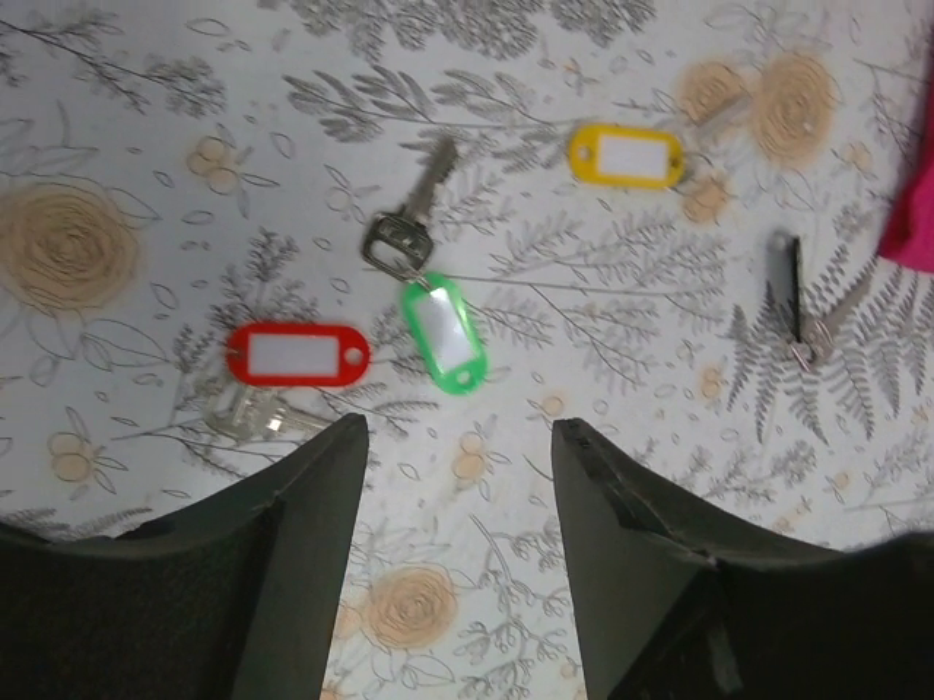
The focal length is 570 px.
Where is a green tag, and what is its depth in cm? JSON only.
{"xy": [448, 343], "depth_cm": 21.3}
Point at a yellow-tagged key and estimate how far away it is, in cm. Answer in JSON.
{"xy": [618, 156], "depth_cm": 21.6}
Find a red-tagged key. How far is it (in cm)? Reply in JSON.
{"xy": [267, 353], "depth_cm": 19.4}
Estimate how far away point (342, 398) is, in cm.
20.8
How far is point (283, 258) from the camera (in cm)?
19.2
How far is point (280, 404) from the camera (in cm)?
20.1
